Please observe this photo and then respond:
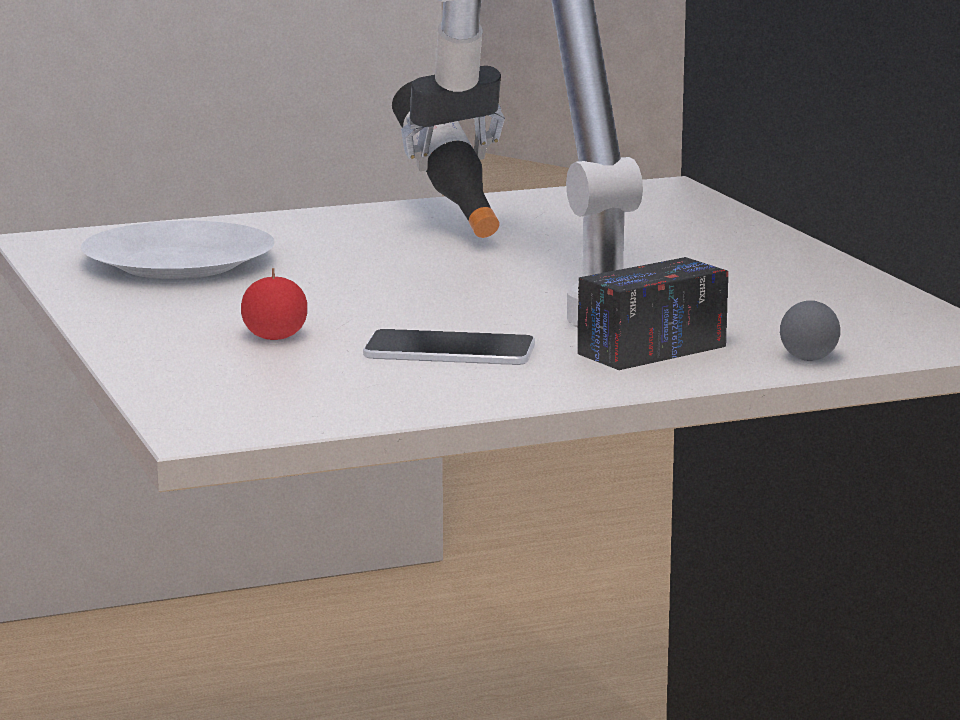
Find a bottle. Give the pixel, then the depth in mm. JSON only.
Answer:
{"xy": [453, 167], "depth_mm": 2674}

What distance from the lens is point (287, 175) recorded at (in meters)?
3.604

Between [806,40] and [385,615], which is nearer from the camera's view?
[806,40]

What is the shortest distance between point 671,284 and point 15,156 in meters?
1.487

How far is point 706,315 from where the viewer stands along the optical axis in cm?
228.3

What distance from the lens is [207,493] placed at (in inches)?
145.74

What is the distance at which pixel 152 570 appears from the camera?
12.155 feet

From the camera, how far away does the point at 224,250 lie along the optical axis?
8.657ft

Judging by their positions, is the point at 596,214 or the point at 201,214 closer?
the point at 596,214

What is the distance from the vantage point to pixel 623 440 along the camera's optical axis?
14.634 feet

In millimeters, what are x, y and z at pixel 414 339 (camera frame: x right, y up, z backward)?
(-63, 20, -2302)

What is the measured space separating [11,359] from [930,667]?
5.088 feet

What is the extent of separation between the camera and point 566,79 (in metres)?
2.352

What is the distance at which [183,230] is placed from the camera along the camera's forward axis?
2.679m

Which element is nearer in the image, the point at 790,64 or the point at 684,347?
the point at 684,347

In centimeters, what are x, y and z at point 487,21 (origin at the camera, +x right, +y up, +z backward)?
(2.1, 95.0, -674.1)

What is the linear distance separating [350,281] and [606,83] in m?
0.370

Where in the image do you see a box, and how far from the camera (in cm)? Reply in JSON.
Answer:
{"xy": [652, 312], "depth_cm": 224.2}

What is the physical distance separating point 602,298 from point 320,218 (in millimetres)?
647
